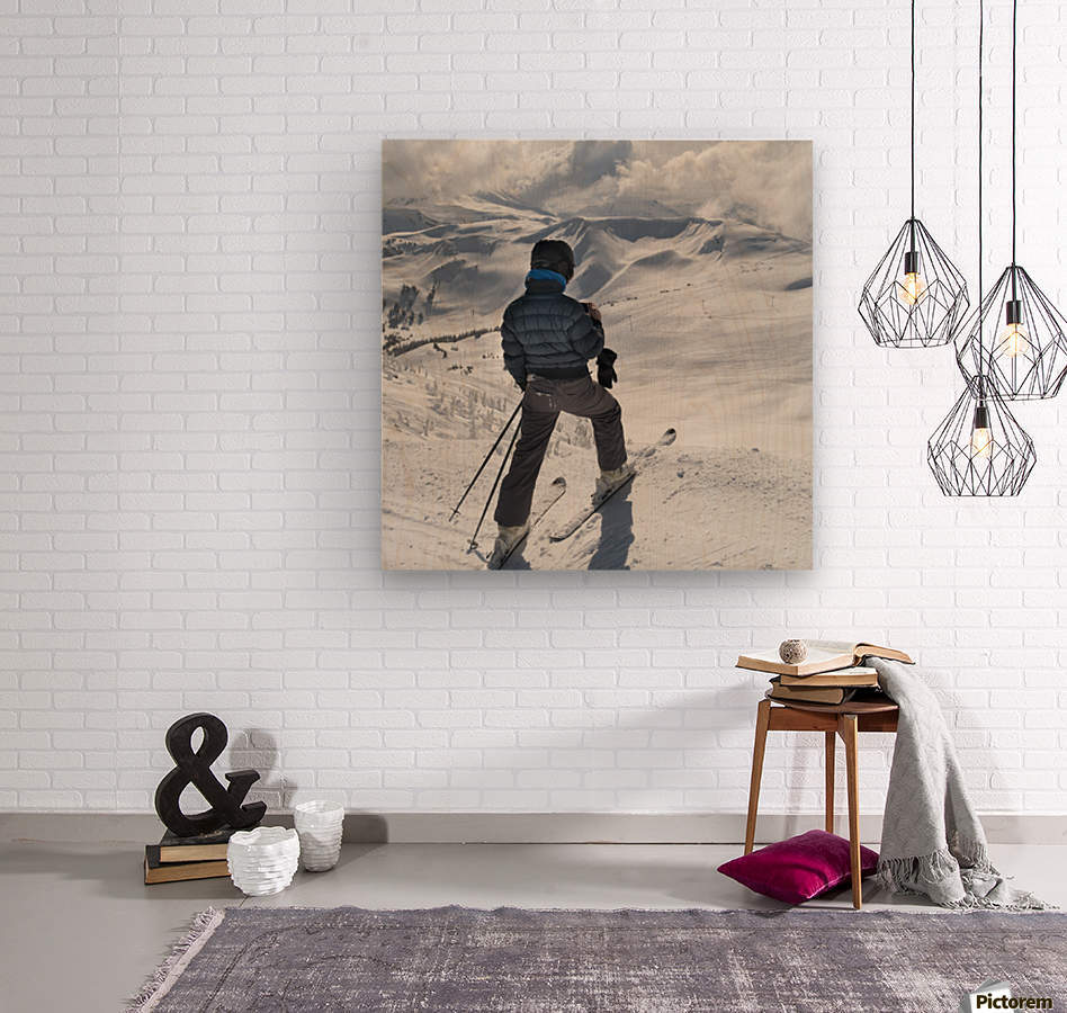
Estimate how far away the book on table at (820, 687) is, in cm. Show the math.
Endpoints: (768, 694), (878, 682)
Actual size ≈ 32.1 cm
Size in pixels = √((878 − 768)² + (694 − 682)²) = 111 px
Focal length ≈ 1030 px
Distance = focal length × actual size / size in pixels = 1030 × 32.1 / 111 = 297.9 cm
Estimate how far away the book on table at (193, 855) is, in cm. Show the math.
Endpoints: (143, 860), (226, 858)
Actual size ≈ 24.7 cm
Size in pixels = √((226 − 143)² + (860 − 858)²) = 83 px
Distance = focal length × actual size / size in pixels = 1030 × 24.7 / 83 = 306.5 cm
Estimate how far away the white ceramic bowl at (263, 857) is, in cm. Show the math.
Endpoints: (226, 861), (299, 861)
Actual size ≈ 20.5 cm
Size in pixels = 299 − 226 = 73 px
Distance = focal length × actual size / size in pixels = 1030 × 20.5 / 73 = 289.2 cm
